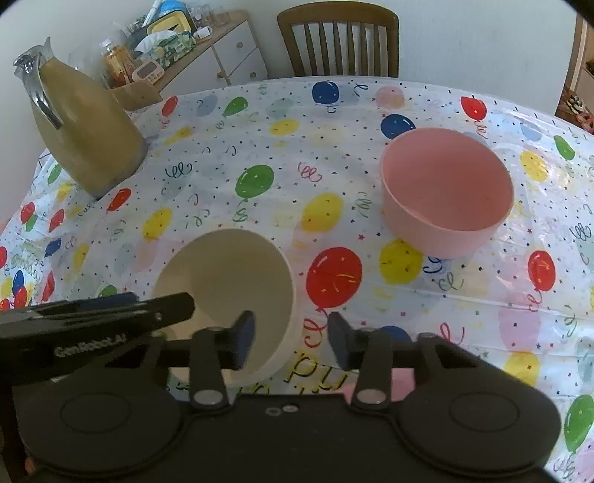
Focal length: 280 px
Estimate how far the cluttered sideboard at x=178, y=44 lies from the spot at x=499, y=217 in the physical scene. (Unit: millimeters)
848 millimeters
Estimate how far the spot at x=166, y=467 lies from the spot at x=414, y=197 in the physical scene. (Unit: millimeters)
256 millimeters
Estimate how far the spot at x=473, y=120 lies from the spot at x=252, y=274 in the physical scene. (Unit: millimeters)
337 millimeters
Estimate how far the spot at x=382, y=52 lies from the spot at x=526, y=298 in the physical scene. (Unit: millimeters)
910 millimeters
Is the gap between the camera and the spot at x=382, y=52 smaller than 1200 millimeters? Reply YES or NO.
YES
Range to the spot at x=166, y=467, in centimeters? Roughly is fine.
3 centimeters
